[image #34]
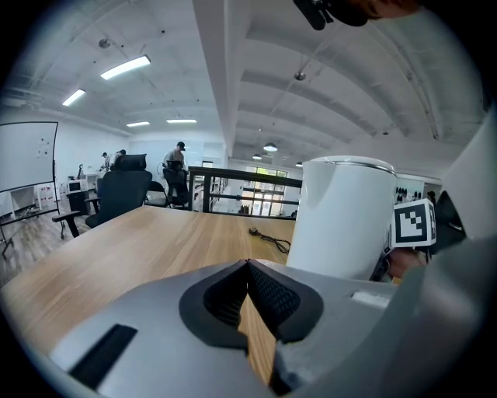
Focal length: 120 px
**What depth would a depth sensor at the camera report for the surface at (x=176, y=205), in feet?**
~7 ft

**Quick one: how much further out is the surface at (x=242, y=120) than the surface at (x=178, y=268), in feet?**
~14 ft

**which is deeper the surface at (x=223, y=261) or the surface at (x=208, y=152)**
the surface at (x=208, y=152)

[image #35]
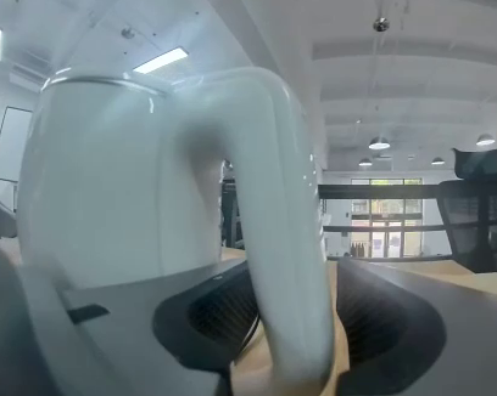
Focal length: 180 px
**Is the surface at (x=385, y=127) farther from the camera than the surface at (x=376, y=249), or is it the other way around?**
the surface at (x=376, y=249)

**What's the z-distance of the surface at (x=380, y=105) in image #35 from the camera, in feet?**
~12 ft

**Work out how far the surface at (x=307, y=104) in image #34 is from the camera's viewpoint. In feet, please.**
~10 ft

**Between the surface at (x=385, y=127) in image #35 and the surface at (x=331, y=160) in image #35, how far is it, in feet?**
~8 ft

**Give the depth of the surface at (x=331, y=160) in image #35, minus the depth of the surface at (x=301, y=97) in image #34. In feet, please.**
11 ft

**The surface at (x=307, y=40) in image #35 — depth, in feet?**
~8 ft

